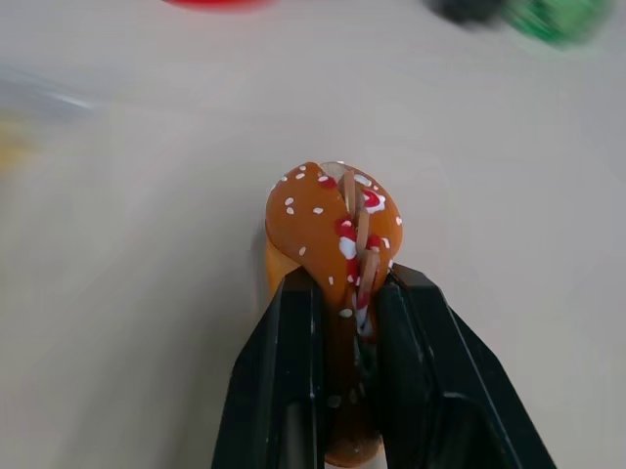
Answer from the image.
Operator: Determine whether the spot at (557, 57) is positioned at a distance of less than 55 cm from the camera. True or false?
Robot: true
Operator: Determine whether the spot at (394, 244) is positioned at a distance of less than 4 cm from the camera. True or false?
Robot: false
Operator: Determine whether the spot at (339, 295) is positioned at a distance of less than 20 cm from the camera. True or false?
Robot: true
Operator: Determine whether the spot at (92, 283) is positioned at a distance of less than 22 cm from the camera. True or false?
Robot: true
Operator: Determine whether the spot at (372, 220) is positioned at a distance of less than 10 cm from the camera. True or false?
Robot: true
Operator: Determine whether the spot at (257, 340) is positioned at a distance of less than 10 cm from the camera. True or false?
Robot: true
